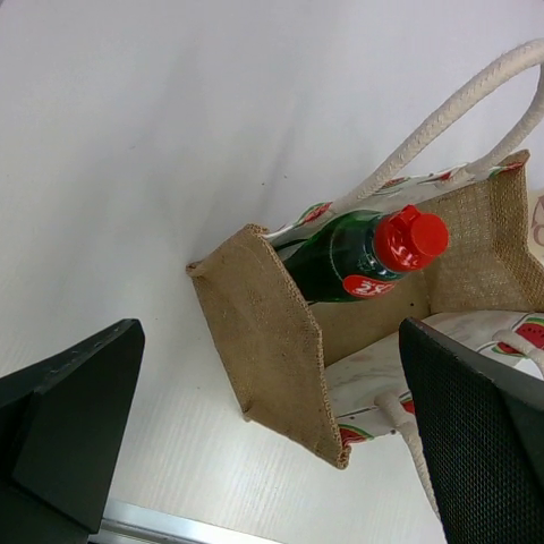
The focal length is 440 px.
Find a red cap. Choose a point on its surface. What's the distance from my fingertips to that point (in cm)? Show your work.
Where the fingertips would meet: pixel (266, 330), depth: about 14.9 cm
Red cap: pixel (410, 237), depth: about 19.9 cm
Forward = object depth - fingertip depth = 19.9 - 14.9 = 5.0 cm
Right of the fingertips: about 6.5 cm
Down from the fingertips: about -3.5 cm
Total distance = sqrt(forward^2 + right^2 + down^2) = sqrt(5.0^2 + 6.5^2 + (-3.5)^2) = 8.9 cm
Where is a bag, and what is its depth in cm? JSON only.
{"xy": [274, 342], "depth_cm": 25.2}
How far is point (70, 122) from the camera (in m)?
0.352
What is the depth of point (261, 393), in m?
0.317
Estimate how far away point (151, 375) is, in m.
0.344
